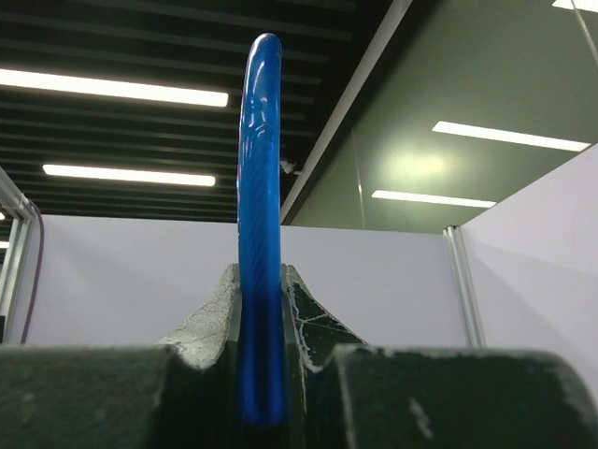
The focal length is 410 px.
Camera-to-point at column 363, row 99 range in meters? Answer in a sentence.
The camera is separated from the point at column 363, row 99 by 2.07 m.

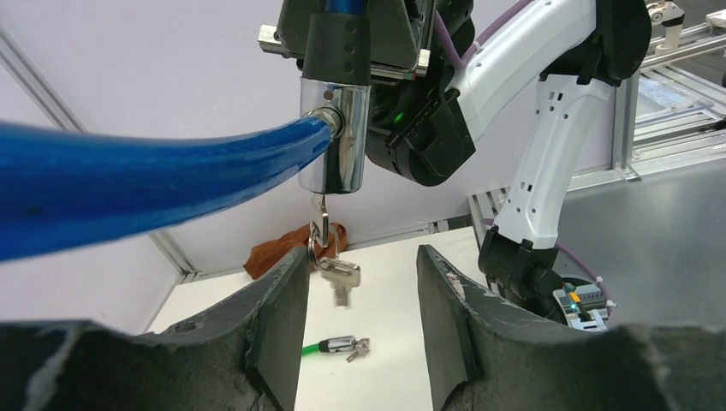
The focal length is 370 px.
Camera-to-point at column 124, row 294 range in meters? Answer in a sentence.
The camera is separated from the point at column 124, row 294 by 0.78 m.

